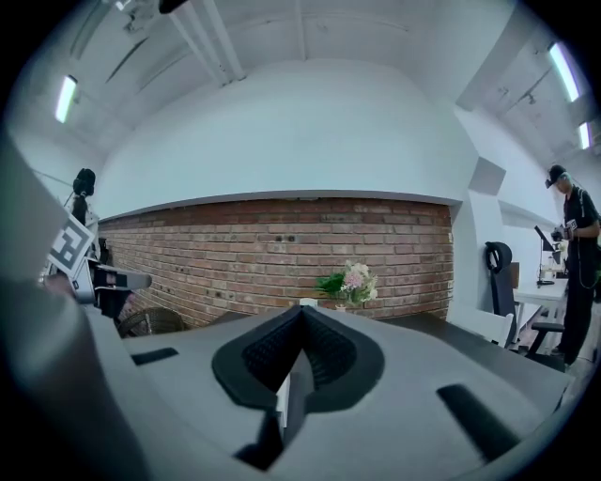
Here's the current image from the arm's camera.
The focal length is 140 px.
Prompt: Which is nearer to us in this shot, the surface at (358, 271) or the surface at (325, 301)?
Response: The surface at (358, 271) is closer.

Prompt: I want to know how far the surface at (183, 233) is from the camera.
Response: Roughly 0.859m from the viewpoint.

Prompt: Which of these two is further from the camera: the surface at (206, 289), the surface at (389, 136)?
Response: My answer is the surface at (206, 289).

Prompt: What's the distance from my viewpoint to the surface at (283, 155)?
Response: Depth: 0.702m.

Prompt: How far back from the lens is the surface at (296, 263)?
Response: Roughly 0.759m.

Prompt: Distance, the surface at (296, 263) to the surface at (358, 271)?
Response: Close to 0.336m.

